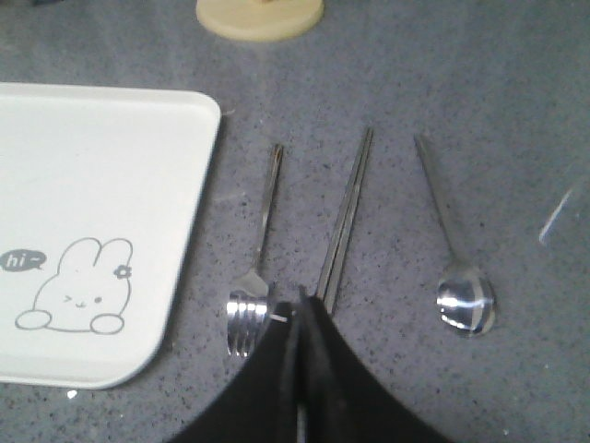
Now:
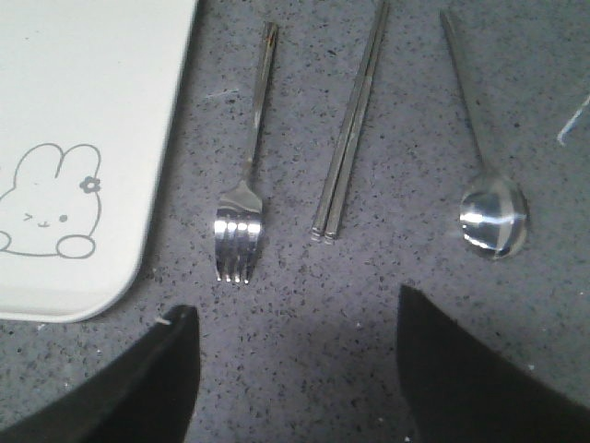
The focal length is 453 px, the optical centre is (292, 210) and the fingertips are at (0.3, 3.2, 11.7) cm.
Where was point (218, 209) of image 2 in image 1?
[230, 292]
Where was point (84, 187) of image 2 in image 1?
[117, 274]
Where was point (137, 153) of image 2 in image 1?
[164, 246]
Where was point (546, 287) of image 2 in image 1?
[515, 361]
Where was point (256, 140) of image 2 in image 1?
[264, 235]
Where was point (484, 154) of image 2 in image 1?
[455, 248]
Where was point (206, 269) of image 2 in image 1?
[218, 344]
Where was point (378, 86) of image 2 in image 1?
[365, 192]
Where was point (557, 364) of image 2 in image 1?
[528, 428]
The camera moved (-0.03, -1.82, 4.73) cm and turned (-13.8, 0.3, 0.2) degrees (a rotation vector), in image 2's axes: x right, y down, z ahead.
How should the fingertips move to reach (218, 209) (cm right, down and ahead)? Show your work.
Same point in image 1: (230, 292)
Lens distortion: small
With the camera's turn undone = (230, 292) rotated by (13.8, -0.3, -0.2) degrees = (229, 182)
Disparity in y = 182 − 209 = -27 px
Pixels from centre = 182 − 210 = -28 px
Depth = (focal length × move down − pixels from centre × move ahead) / disparity = (453 × (-1.82) − (-28) × 4.73) / (-27) = (-824.46 − (-132.44)) / (-27) = -692.02 / (-27) = 25.6 cm
Right of the camera = (x − centre x) × depth / focal length = (218 − 292) × 25.6 / 453 = -4.2 cm
Down from the camera = (y − centre y) × depth / focal length = (209 − 210) × 25.6 / 453 = -0.1 cm
Offset = (right, down, depth) − fingertips = (-4.2, -0.1, 25.6) − (0.3, 3.2, 11.7) = (-4.5, -3.3, 13.9) cm
Between the fingers? no
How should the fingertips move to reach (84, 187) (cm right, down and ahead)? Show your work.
Same point in image 1: (117, 274)
Lens distortion: small
With the camera's turn undone = (117, 274) rotated by (13.8, -0.3, -0.2) degrees = (115, 165)
Disparity in x = 115 − 84 = 31 px
Pixels from centre = 115 − 292 = -177 px
Depth = (focal length × move right − pixels from centre × move ahead) / disparity = (453 × (-0.03) − (-177) × 4.73) / 31 = (-13.59 − (-837.21)) / 31 = 823.62 / 31 = 26.6 cm
Right of the camera ≈ -12.0 cm
Down from the camera ≈ -1.3 cm
Offset = (right, down, depth) − fingertips = (-12.0, -1.3, 26.6) − (0.3, 3.2, 11.7) = (-12.3, -4.5, 14.9) cm
Between the fingers? no
